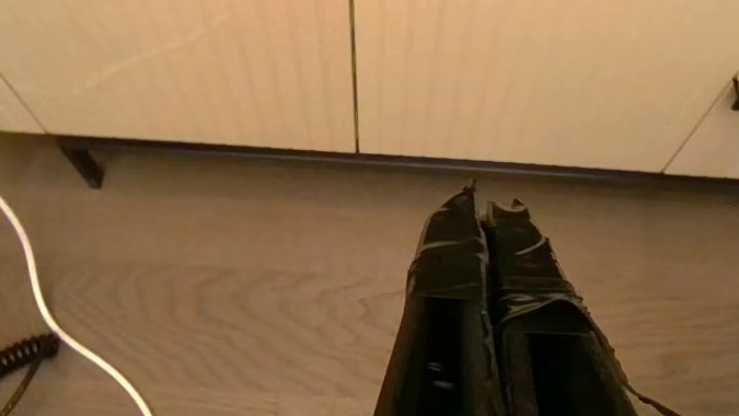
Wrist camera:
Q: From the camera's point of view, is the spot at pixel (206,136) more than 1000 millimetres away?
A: Nope.
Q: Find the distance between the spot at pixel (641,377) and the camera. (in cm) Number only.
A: 72.9
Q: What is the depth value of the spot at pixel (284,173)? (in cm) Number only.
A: 85.3
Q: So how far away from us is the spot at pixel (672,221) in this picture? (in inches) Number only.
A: 32.0
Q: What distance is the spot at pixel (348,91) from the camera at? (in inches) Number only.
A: 24.0
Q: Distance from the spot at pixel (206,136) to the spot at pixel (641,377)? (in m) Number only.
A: 0.507
